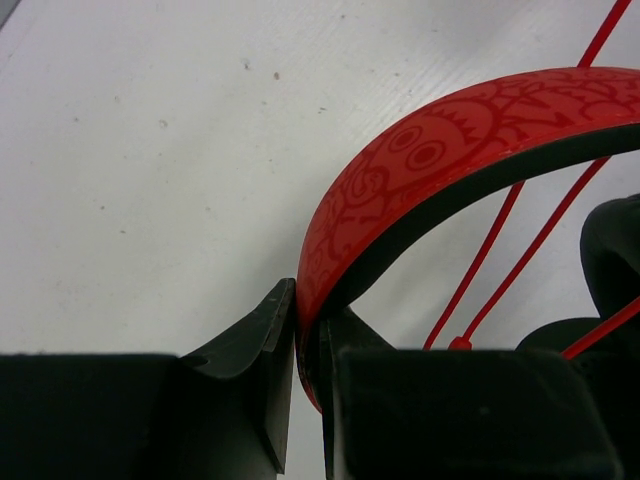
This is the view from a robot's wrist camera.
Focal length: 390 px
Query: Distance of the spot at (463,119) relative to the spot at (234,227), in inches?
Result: 10.9 inches
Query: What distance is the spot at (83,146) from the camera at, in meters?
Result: 0.346 meters
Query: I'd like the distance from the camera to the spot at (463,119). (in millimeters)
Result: 92 millimeters
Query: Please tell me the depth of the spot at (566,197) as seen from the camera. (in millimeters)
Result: 312 millimeters
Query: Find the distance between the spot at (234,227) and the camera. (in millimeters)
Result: 346 millimeters
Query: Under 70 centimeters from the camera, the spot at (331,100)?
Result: Yes
